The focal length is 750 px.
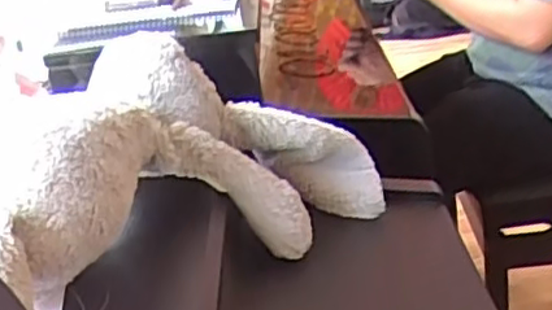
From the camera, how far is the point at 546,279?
1749 millimetres

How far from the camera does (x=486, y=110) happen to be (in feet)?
4.231

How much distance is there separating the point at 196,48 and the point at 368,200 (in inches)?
9.66

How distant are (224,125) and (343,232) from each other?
5.59 inches

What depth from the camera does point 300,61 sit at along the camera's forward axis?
4.160 feet

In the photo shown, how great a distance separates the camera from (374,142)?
4.136 feet

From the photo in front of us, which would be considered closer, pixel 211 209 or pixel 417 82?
pixel 211 209

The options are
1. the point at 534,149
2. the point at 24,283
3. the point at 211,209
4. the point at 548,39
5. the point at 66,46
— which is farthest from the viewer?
the point at 534,149

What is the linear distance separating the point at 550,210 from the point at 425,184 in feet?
2.023

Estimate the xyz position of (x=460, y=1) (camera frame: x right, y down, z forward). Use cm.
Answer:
(31.0, -25.8, 124.7)

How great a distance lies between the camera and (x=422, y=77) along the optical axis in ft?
4.941

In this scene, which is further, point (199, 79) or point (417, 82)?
point (417, 82)

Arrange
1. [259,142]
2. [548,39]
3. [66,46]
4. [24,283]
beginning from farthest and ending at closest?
[548,39] > [66,46] > [259,142] > [24,283]

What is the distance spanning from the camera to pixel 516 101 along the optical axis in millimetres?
1287

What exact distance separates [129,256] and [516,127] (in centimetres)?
91.9

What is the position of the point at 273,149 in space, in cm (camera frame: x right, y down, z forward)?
(-0.2, -0.5, 67.7)

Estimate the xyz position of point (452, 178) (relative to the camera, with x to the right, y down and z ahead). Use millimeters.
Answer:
(303, 40, 1277)

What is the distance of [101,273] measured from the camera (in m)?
0.504

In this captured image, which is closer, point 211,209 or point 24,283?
point 24,283

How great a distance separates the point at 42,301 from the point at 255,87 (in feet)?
1.607

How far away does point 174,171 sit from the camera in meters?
0.581

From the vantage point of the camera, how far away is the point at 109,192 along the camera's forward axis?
1.545 ft

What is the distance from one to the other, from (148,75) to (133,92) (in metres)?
0.023
